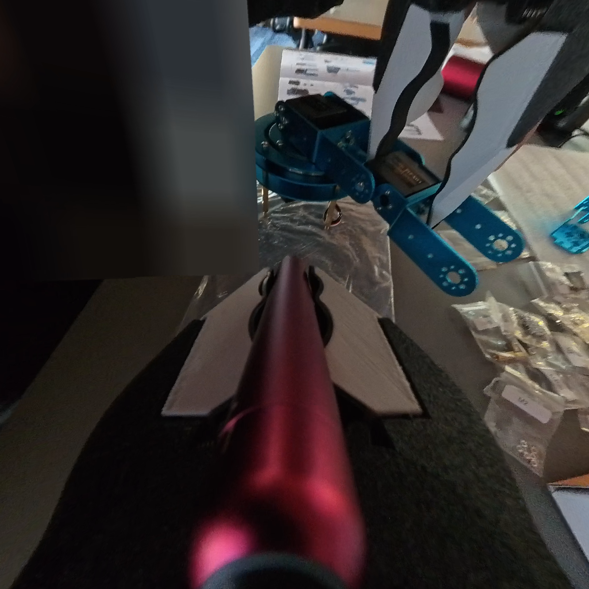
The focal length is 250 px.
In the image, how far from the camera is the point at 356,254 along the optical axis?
260 mm

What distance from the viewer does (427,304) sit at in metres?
0.231

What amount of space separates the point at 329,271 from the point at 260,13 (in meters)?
0.293

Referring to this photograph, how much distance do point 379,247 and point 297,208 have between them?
0.345 feet

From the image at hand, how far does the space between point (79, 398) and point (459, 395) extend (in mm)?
218

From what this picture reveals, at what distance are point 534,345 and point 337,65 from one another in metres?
0.688

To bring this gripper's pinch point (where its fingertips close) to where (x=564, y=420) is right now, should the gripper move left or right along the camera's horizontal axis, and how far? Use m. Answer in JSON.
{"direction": "right", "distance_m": 0.200}

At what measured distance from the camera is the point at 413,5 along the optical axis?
129mm

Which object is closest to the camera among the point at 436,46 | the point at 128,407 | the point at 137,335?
the point at 128,407

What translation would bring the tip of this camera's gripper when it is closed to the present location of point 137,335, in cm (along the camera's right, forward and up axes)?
(-12.2, 4.1, -4.7)

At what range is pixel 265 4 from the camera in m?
0.265

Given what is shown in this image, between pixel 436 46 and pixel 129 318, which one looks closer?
pixel 436 46

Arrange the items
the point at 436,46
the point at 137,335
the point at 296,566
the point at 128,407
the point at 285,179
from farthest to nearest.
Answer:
the point at 285,179
the point at 137,335
the point at 436,46
the point at 128,407
the point at 296,566

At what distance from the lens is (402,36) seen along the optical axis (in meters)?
0.139

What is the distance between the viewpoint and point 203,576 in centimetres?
3.7

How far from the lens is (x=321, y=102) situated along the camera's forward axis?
0.217 meters

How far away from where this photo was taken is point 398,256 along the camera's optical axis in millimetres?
263

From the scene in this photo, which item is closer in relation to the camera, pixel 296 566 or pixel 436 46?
pixel 296 566

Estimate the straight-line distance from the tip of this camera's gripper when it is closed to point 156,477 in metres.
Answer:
0.119

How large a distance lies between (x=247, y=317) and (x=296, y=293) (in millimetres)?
21

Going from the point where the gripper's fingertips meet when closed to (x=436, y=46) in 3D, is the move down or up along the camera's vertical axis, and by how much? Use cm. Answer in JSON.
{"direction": "up", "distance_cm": 11.9}

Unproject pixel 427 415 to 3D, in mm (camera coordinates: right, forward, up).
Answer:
(34, 62, -30)

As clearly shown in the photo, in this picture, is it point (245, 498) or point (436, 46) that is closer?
point (245, 498)

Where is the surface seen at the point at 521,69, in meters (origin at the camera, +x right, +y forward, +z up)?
(0.102, 0.111, 0.101)

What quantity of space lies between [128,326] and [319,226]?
207mm

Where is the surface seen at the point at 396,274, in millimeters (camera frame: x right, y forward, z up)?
(102, 249, 20)

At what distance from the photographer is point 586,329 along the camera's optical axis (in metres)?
0.226
